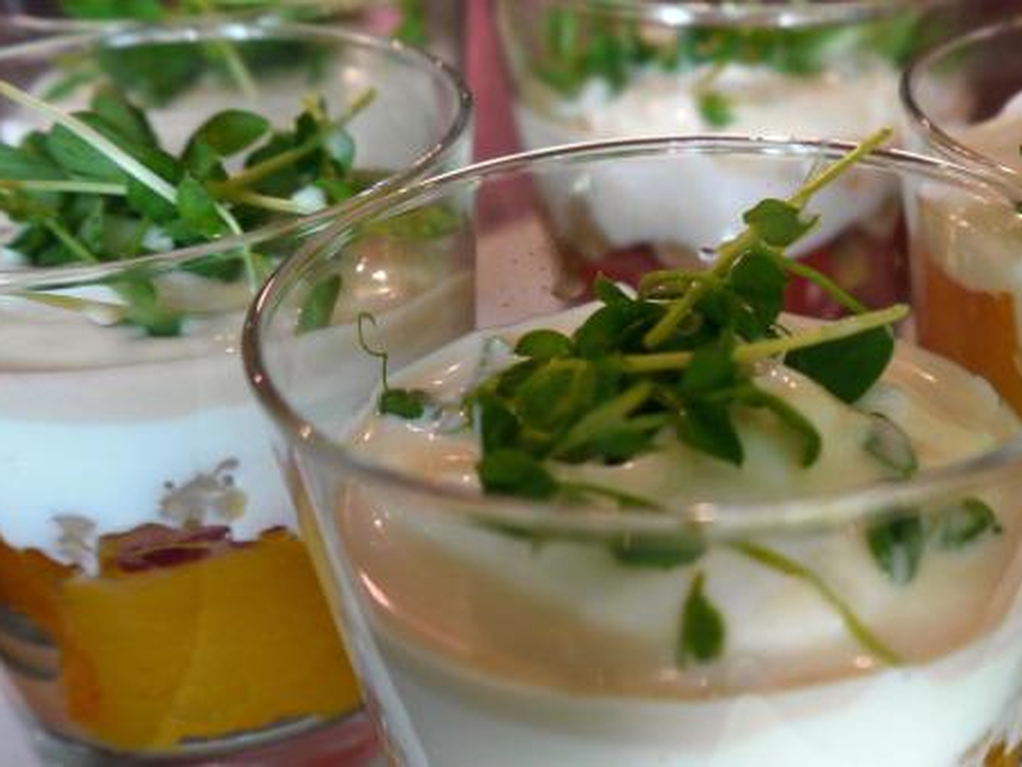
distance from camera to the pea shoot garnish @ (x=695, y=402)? roughly 22 cm
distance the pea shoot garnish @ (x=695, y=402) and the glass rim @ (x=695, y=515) roughly 2 cm
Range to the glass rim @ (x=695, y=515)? roughly 20 cm
